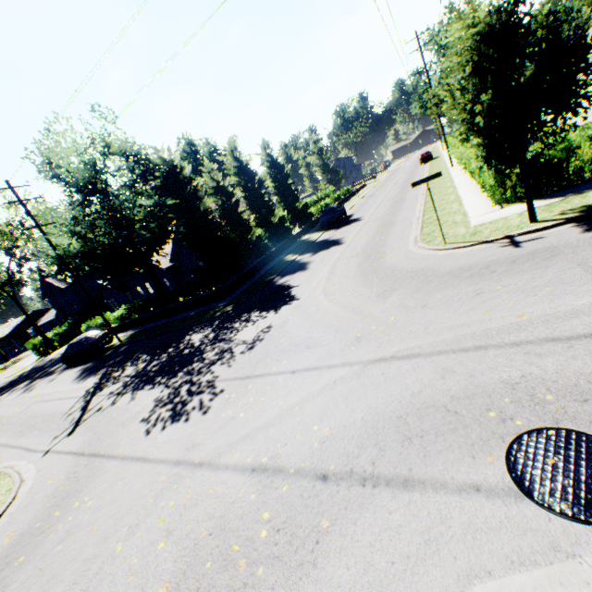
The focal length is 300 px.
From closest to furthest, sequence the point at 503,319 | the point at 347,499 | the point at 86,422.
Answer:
1. the point at 347,499
2. the point at 503,319
3. the point at 86,422

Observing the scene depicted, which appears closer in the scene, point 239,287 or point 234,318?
point 234,318

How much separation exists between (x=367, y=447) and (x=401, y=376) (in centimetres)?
164

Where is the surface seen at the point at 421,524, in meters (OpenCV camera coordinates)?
(1.42, 2.59, 3.35)

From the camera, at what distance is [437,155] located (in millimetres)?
50656

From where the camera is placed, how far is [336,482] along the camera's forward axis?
4277mm

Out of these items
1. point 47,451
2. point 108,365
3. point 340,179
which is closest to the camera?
point 47,451

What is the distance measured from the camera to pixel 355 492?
402 centimetres

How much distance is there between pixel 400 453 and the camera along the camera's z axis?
4238 mm

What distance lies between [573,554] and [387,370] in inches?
138

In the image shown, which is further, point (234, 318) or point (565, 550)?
point (234, 318)

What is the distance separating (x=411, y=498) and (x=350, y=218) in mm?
26913

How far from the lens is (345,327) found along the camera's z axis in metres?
8.48

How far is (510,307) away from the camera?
612cm

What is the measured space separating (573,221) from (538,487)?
8.37m

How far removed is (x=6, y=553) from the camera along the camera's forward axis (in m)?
6.04

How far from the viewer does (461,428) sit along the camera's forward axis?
4184 mm

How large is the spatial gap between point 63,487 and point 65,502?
83 centimetres

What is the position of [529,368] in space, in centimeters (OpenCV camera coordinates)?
(363, 113, 460)

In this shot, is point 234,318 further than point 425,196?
No

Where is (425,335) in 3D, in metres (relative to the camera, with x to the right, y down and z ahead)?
(2.86, 0.86, 6.50)

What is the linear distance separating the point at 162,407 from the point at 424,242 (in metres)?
11.2

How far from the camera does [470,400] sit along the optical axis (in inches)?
178
